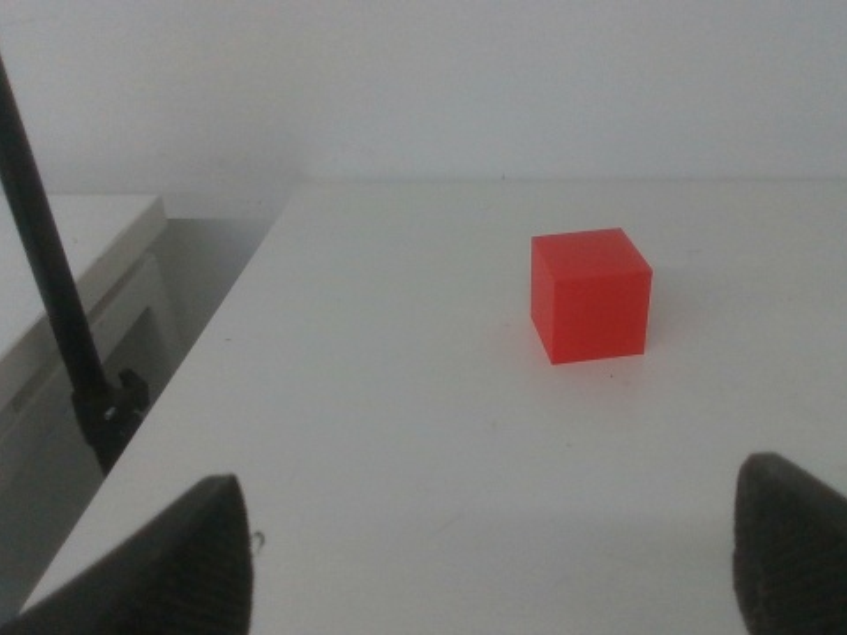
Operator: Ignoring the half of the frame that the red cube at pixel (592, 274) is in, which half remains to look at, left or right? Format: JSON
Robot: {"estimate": "left"}
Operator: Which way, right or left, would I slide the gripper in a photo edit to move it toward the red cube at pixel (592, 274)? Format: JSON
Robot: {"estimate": "right"}
